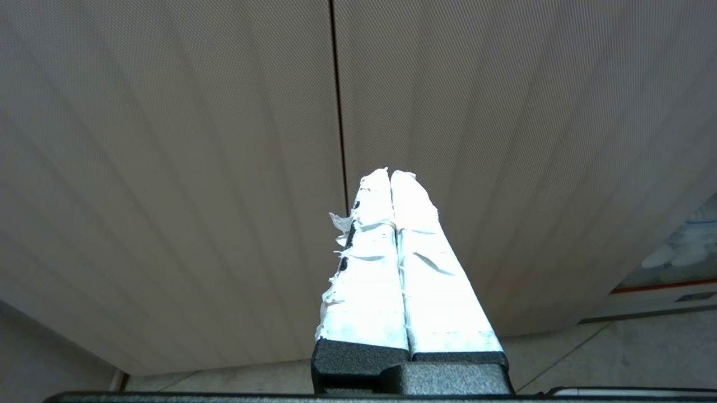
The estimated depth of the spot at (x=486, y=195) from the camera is 594 mm.
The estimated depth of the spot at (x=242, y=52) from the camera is 398 mm.
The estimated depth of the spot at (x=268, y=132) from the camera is 476 mm.
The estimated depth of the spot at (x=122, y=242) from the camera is 588 mm.
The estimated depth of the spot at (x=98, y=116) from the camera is 437 mm.
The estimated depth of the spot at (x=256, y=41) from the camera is 390 mm.
